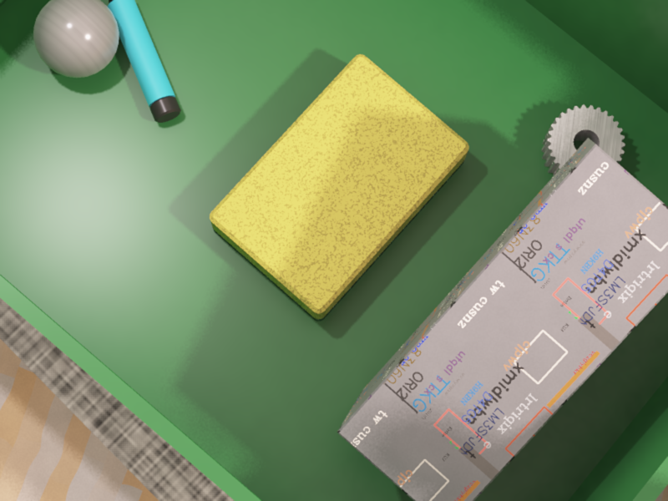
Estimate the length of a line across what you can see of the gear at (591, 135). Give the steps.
Actual span ≈ 4.0 cm
Opposite edges: (544, 145), (621, 129)
Span in pixels = √((621 - 544)² + (145 - 129)²) = 79 px
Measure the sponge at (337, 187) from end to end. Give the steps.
Actual span ≈ 11.6 cm
Opposite edges: (261, 272), (416, 99)
Span in pixels = √((416 - 261)² + (272 - 99)²) = 232 px
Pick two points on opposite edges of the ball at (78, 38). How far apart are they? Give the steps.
Actual span ≈ 4.2 cm
Opposite edges: (33, 38), (118, 38)
Span in pixels = 118 - 33 = 85 px
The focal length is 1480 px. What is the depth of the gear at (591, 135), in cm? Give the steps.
Distance from the camera = focal length × actual span / span in pixels = 1480 × 4.0 / 79 = 74.9 cm
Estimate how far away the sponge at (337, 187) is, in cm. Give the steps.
Distance from the camera = focal length × actual span / span in pixels = 1480 × 11.6 / 232 = 74.0 cm
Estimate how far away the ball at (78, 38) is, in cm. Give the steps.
Distance from the camera = focal length × actual span / span in pixels = 1480 × 4.2 / 85 = 73.1 cm
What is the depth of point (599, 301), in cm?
61.8
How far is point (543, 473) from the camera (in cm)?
73.3
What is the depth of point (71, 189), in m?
0.76
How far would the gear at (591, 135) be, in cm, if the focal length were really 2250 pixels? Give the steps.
Distance from the camera = focal length × actual span / span in pixels = 2250 × 4.0 / 79 = 113.9 cm
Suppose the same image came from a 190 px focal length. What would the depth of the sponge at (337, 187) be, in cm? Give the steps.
Distance from the camera = focal length × actual span / span in pixels = 190 × 11.6 / 232 = 9.5 cm
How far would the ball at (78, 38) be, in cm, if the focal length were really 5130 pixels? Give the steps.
Distance from the camera = focal length × actual span / span in pixels = 5130 × 4.2 / 85 = 253.5 cm
